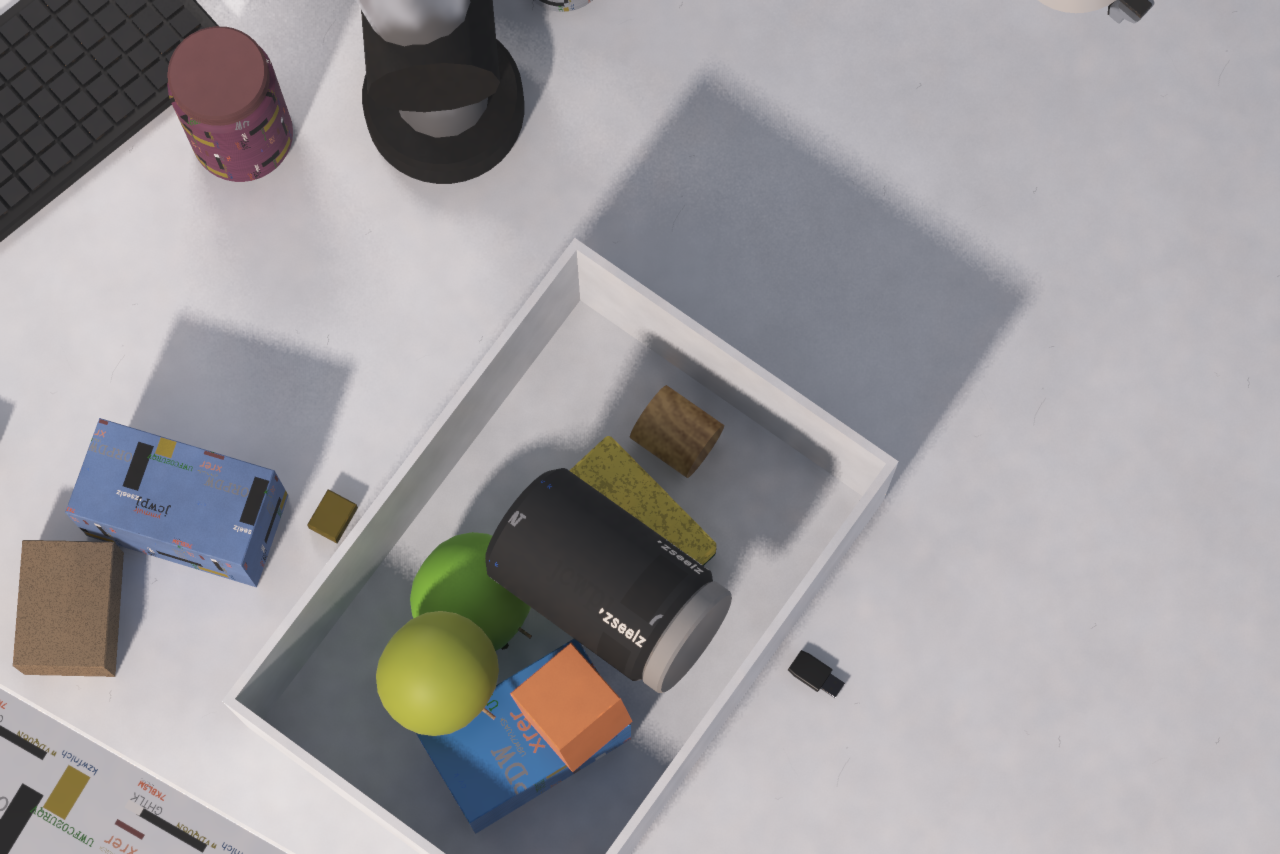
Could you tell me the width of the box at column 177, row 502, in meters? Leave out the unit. 0.08
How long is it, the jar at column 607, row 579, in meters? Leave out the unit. 0.15
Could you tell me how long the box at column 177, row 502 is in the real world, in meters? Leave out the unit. 0.14
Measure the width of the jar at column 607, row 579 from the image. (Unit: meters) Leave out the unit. 0.08
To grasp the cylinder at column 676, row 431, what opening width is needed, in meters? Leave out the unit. 0.05
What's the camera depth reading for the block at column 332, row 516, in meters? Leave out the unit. 1.91
